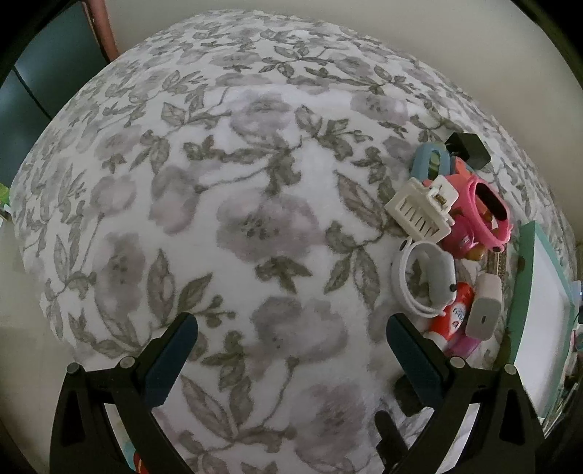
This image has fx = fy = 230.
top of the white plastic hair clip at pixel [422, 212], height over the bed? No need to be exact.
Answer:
4 centimeters.
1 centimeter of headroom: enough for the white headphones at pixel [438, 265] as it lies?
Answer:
No.
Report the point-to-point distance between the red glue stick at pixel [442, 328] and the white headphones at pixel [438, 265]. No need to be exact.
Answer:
5 centimeters.
